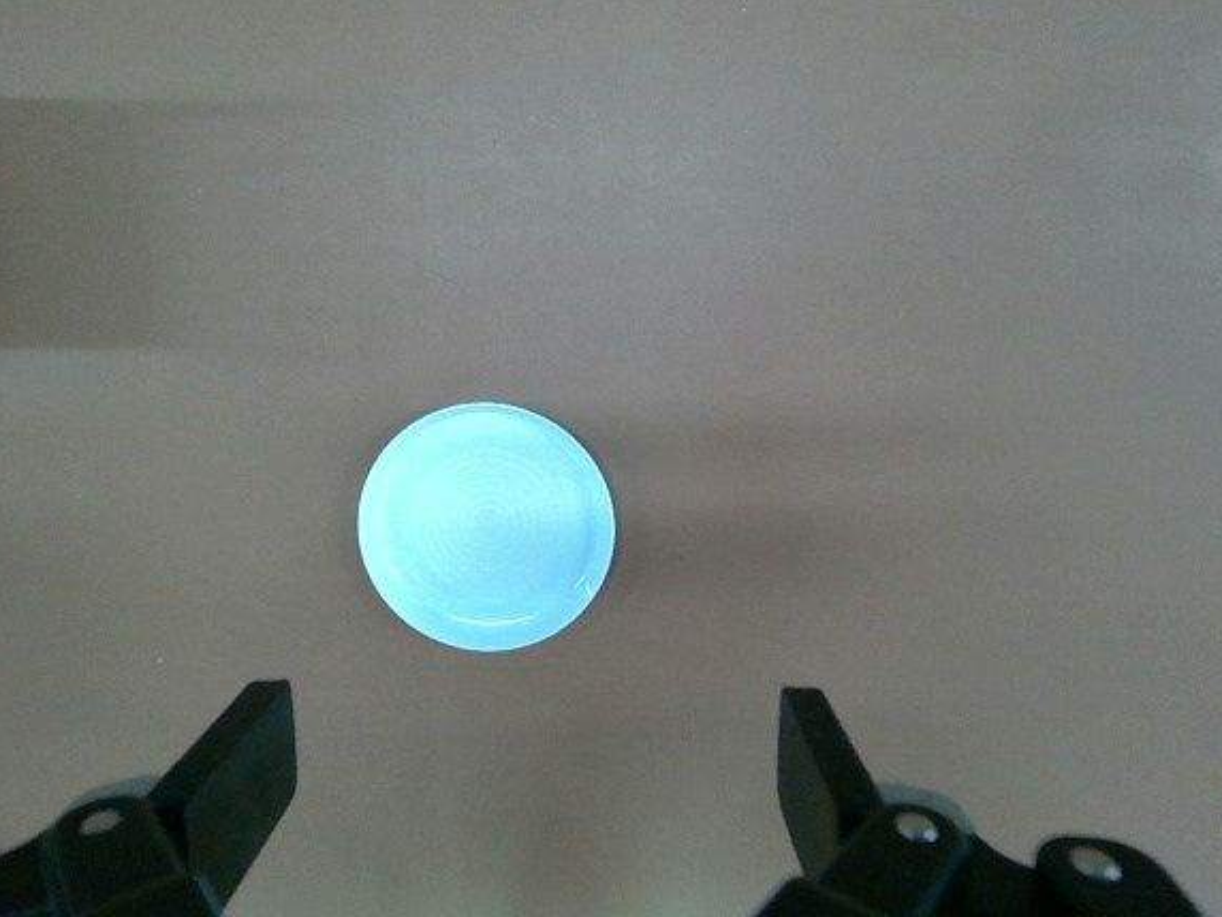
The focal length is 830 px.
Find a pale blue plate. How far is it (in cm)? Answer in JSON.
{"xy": [488, 533], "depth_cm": 61.3}
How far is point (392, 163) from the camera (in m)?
0.579
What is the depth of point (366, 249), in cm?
58.8
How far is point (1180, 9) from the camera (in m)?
0.557
